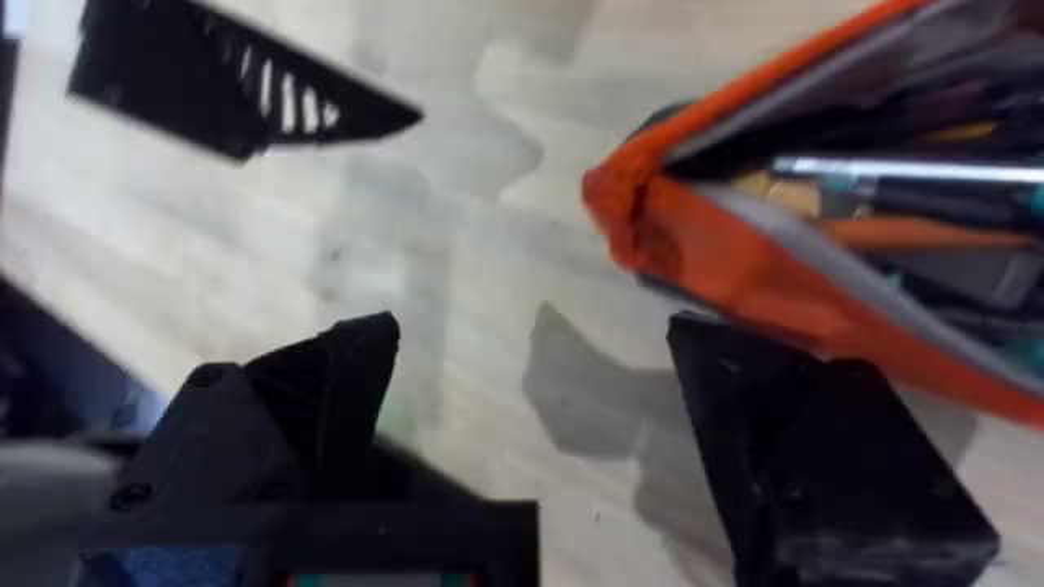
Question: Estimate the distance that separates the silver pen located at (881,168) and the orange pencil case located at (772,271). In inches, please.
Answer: 2.0 in

